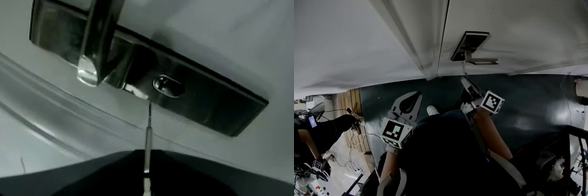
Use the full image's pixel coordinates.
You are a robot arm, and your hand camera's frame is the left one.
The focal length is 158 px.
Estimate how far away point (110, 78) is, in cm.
18.8
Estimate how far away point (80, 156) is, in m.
0.250
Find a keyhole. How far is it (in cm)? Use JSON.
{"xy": [168, 85], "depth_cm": 18.2}
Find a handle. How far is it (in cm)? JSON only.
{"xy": [111, 0], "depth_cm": 10.0}
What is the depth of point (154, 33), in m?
0.169
